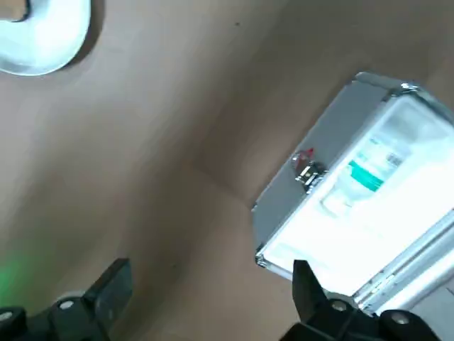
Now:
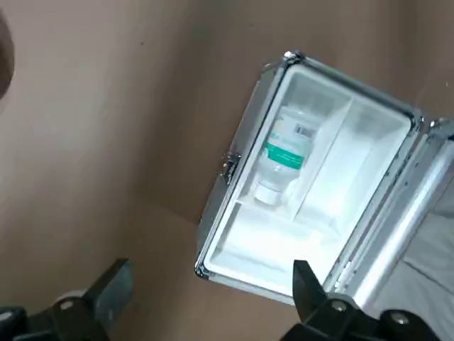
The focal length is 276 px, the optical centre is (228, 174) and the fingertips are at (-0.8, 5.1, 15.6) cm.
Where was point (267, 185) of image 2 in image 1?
[340, 198]
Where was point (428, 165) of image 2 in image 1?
out of view
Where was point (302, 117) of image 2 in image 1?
[396, 146]
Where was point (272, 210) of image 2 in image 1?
[339, 221]
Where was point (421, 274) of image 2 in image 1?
out of view
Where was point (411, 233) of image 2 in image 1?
out of view
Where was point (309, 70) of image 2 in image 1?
[417, 101]
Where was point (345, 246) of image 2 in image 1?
[392, 262]
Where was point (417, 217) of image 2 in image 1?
out of view
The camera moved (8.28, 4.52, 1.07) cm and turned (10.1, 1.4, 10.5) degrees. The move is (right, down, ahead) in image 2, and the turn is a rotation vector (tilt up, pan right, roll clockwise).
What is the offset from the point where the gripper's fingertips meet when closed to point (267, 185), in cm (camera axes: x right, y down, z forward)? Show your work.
Match in image 1: (340, 198)
Lens distortion: small
With the camera's turn undone = (340, 198) rotated by (-10.1, -1.4, -10.5) degrees = (342, 227)
Parallax in x = 342 - 267 = 75 px
Pixels from centre = 342 - 228 = 114 px
Depth = (focal length * move right - pixels from centre * move ahead) / parallax = (276 * 8.28 - 114 * 1.07) / 75 = (2285.28 - 121.98) / 75 = 2163.3 / 75 = 28.8 cm
Right of the camera = (x - centre x) * depth / focal length = (267 - 228) * 28.8 / 276 = 4.1 cm
Down from the camera = (y - centre y) * depth / focal length = (185 - 174) * 28.8 / 276 = 1.1 cm
From the fingertips = (right, down, depth) - fingertips = (4.1, 1.1, 28.8) - (-0.8, 5.1, 15.6) = (4.9, -4.0, 13.2) cm
Would the fingertips close on that exact spot? no
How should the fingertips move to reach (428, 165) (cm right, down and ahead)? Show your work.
Match in image 1: out of view, so can't triangulate
Depth ≈ 27.7 cm
Right of the camera ≈ 20.3 cm
Down from the camera ≈ -0.9 cm
From the fingertips = (right, down, depth) - fingertips = (20.3, -0.9, 27.7) - (-0.8, 5.1, 15.6) = (21.1, -6.0, 12.1) cm
Would the fingertips close on that exact spot? no
